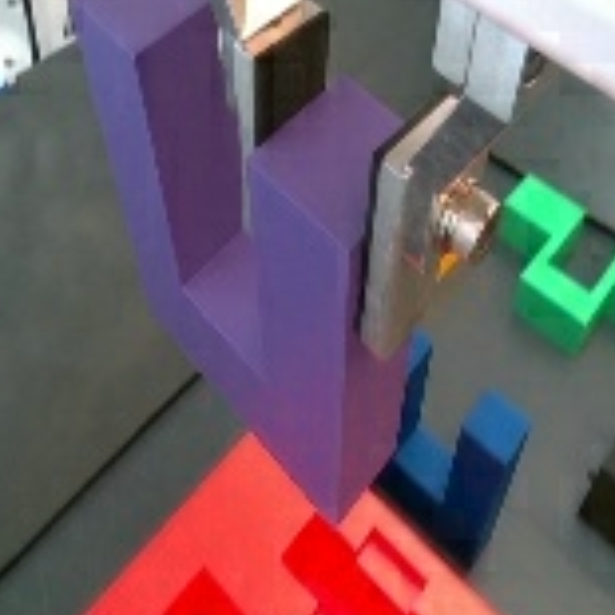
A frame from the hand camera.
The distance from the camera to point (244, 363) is 20 cm.
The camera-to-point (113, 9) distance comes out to 17 cm.
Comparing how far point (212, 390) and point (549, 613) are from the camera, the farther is point (212, 390).
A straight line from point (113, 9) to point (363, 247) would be 9 cm long.
